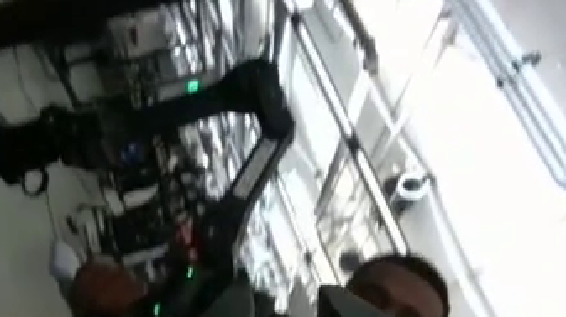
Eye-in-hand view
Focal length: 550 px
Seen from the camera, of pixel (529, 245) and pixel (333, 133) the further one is pixel (333, 133).
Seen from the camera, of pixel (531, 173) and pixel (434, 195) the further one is pixel (434, 195).
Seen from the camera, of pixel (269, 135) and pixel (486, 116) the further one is pixel (486, 116).
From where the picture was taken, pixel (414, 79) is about 3.54 metres away.
